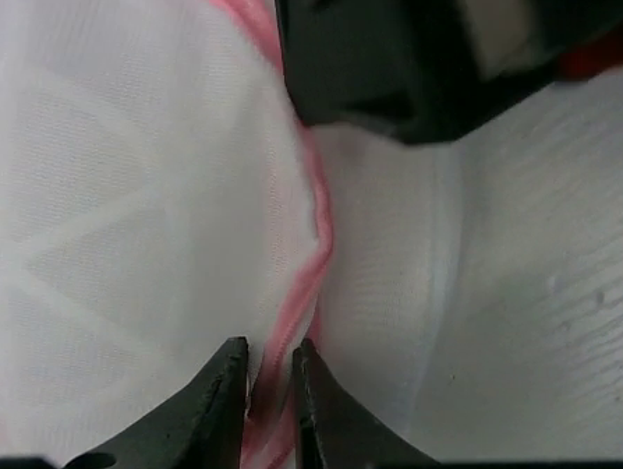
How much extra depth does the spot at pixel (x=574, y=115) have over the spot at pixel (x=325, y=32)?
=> Around 4.0 cm deeper.
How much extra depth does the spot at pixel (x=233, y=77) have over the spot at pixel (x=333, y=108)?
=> Around 4.2 cm deeper.
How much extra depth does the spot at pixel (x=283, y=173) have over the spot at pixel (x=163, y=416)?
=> Around 6.5 cm deeper.
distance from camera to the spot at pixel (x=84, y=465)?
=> Its depth is about 6.9 cm.
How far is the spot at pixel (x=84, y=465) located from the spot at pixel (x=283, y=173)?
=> About 10.1 cm.
